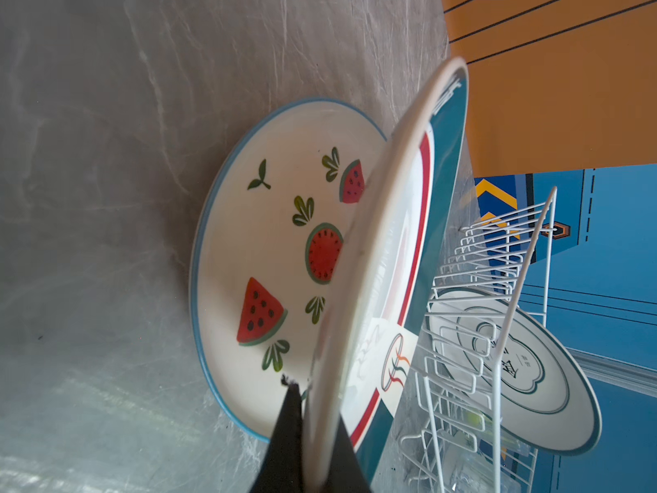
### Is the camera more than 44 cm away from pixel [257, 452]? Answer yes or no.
No.

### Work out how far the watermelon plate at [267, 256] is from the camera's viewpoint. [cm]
15.5

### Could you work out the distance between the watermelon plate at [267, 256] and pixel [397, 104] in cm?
22.7

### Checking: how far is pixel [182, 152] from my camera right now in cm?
13.6

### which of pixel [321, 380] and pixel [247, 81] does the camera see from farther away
pixel [247, 81]

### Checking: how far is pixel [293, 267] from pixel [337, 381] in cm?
11.4

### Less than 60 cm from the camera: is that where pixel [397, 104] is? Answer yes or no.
Yes.

